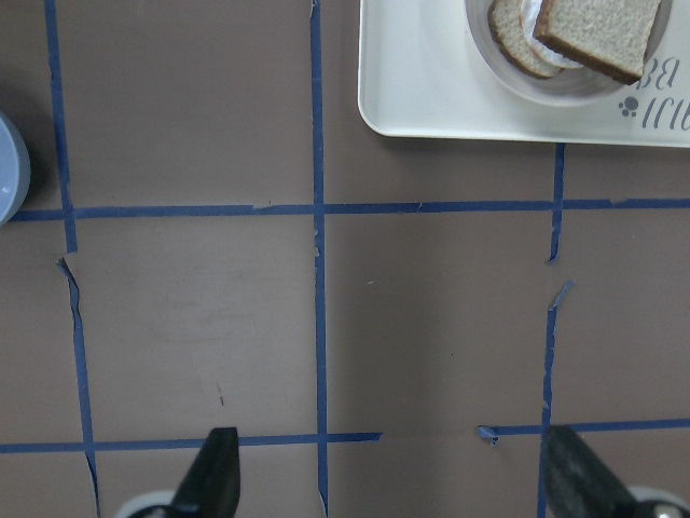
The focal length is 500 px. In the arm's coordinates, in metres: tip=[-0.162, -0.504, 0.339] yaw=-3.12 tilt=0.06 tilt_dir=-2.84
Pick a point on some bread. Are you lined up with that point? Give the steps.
Bread: at (598, 27)
Where the gripper would land: (342, 286)
Offset right in the picture ≈ 0.225 m
Offset up in the picture ≈ 0.227 m
Picture right, in the arm's axes = (cos(yaw), sin(yaw)) = (cos(-3.12), sin(-3.12)) = (-1.000, -0.022)
Picture up, in the arm's axes = (-sin(yaw), cos(yaw)) = (0.022, -1.000)
Move = offset right × picture right + offset up × picture up = 0.225 × (-1.000, -0.022) + 0.227 × (0.022, -1.000) = (-0.220, -0.232) m
New position = tip + move = (-0.162, -0.504) + (-0.220, -0.232) = (-0.382, -0.736) m
Distance to move = √((-0.220)² + (-0.232)²) = 0.320 m
Lined up (within 0.02 m)? 0.320 ≥ 0.02, so no
